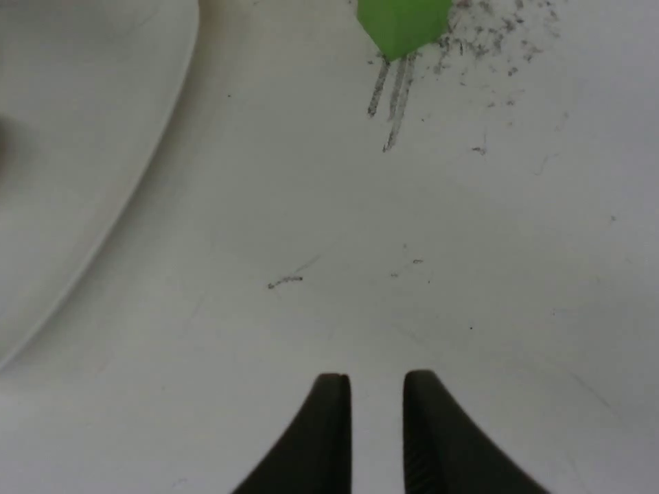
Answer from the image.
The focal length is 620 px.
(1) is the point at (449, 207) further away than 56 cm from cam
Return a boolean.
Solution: False
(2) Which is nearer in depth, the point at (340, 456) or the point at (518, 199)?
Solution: The point at (340, 456).
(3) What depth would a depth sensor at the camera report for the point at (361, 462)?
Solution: 25.5 cm.
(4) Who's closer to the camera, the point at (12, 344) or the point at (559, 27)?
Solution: The point at (12, 344).
